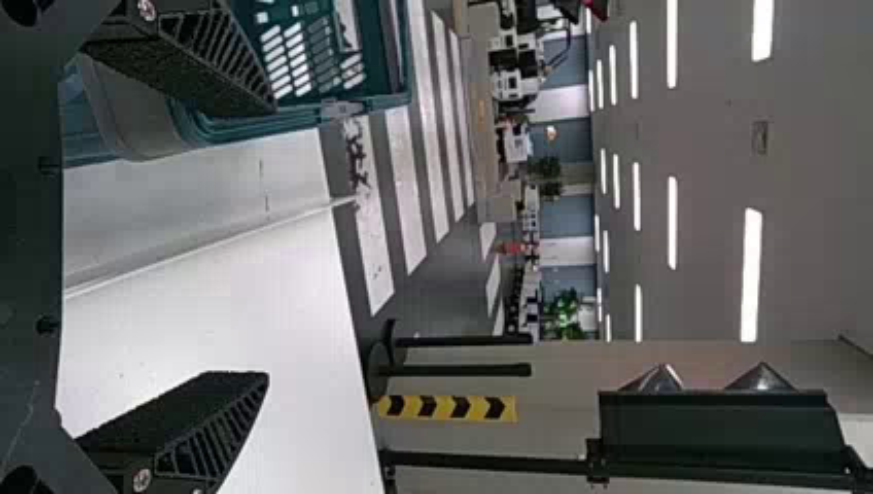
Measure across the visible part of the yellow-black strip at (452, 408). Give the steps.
True size ≈ 78.0 cm
Edges: (377, 406), (515, 410)
Apparent size = √((515 - 377)² + (410 - 406)²) = 138 px
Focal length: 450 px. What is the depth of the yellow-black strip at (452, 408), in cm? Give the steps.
Depth = focal length · true size / apparent size = 450 · 78.0 / 138 = 254.3 cm
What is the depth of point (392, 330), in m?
2.86
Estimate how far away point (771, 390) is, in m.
1.50
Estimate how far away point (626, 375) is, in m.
2.54
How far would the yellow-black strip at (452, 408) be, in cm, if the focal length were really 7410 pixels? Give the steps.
Depth = focal length · true size / apparent size = 7410 · 78.0 / 138 = 4188.3 cm
